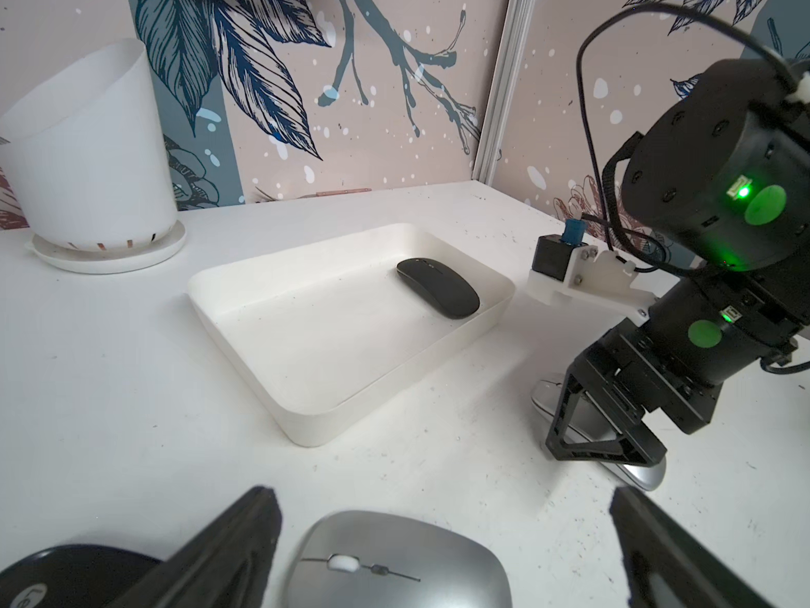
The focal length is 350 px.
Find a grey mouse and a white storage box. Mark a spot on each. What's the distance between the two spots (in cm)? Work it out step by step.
Grey mouse: at (378, 565), depth ≈ 17.1 cm
White storage box: at (326, 332), depth ≈ 32.6 cm
Offset across the image ≈ 12.4 cm
Depth offset = 32.6 − 17.1 = 15.5 cm
Total distance = √(offset across the image² + depth offset²) = √(12.4² + 15.5²) = 19.8 cm
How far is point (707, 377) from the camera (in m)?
0.193
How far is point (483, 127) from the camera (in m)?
0.864
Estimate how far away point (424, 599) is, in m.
0.164
